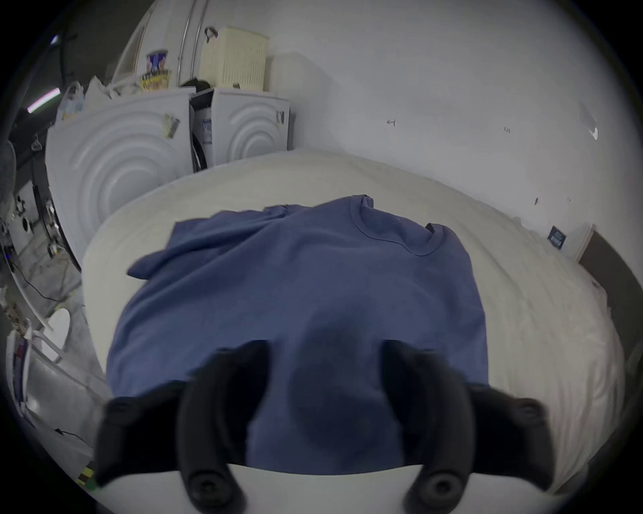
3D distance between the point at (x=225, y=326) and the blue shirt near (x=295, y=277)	7.9 cm
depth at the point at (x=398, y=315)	16.2 cm
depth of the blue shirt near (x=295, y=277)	18.1 cm
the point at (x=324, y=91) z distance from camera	87.2 cm
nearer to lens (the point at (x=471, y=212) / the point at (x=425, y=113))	the point at (x=471, y=212)
